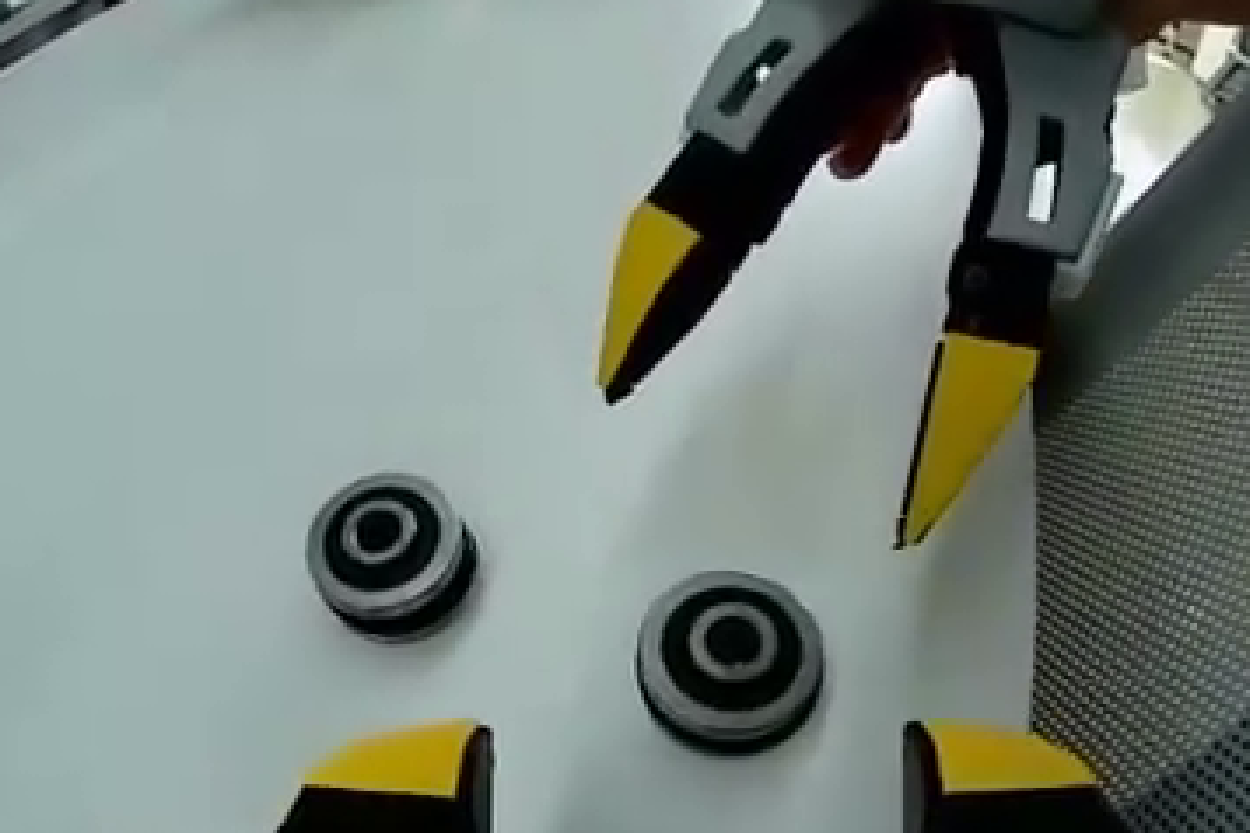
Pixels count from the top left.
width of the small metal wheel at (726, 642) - 4.0 cm
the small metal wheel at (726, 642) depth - 15.9 cm
